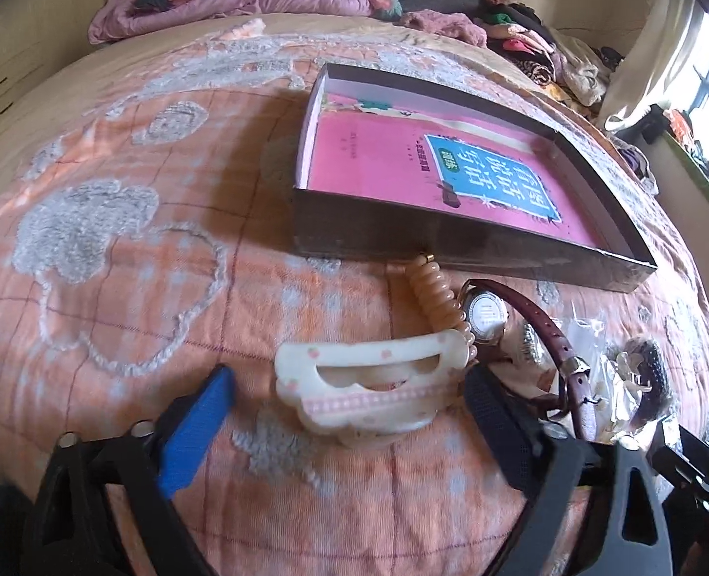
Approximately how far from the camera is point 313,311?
133mm

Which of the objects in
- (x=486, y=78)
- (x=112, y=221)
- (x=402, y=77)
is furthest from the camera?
(x=486, y=78)

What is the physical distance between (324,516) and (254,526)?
2.8 centimetres

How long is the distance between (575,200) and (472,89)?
30.5 cm

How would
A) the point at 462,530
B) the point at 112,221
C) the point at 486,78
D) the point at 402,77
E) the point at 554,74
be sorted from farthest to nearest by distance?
1. the point at 554,74
2. the point at 486,78
3. the point at 402,77
4. the point at 112,221
5. the point at 462,530

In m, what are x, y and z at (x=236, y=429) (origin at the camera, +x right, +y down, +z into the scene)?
(-0.046, 0.055, 0.102)

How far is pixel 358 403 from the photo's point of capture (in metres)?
0.10

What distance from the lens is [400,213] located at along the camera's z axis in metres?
0.13

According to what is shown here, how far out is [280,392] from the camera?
3.78 inches

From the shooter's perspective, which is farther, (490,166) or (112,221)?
(490,166)

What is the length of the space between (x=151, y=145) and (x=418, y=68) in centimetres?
45.4

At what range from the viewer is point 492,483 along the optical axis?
106 mm

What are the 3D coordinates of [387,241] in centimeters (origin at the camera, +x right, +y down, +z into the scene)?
(1.6, -2.2, 14.1)

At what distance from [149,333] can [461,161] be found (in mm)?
246

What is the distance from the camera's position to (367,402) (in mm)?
98

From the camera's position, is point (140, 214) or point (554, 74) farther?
point (554, 74)

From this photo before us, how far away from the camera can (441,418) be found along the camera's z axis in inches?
4.74

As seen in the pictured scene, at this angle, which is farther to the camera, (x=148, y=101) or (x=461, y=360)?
(x=148, y=101)

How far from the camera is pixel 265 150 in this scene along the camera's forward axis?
19.3 cm

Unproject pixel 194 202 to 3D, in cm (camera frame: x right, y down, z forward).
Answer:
(-9.3, -5.0, 15.3)

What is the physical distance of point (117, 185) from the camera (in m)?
0.15

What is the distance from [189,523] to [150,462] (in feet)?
0.19

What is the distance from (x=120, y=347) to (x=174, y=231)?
6.8cm
